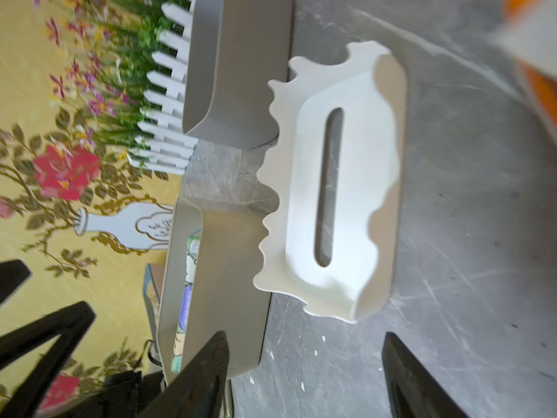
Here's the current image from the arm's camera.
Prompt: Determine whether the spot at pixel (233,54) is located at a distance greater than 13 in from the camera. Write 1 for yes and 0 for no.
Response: 0

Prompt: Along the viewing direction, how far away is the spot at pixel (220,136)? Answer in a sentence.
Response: The z-distance from the camera to the spot at pixel (220,136) is 32.0 cm.

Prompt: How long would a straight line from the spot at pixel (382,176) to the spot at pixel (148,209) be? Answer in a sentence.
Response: The direct distance between the spot at pixel (382,176) and the spot at pixel (148,209) works out to 69.8 cm.

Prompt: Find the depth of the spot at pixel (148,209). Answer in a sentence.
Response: The estimated depth of the spot at pixel (148,209) from the camera is 71.0 cm.

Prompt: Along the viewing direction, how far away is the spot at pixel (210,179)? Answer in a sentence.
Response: The spot at pixel (210,179) has a depth from the camera of 50.3 cm.

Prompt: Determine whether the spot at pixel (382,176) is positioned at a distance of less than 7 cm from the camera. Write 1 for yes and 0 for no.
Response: 0

